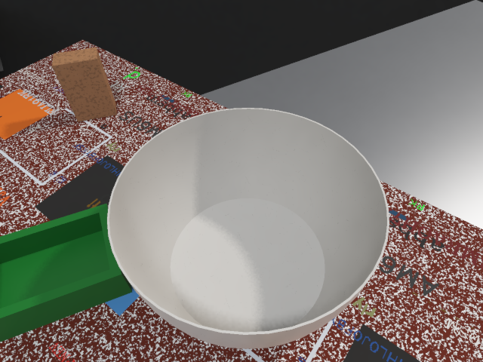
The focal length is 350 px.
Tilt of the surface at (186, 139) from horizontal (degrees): 84
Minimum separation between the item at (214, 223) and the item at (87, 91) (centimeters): 15.5
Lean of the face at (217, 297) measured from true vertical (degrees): 90
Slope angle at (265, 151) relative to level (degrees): 76
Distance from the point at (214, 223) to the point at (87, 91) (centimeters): 20.6
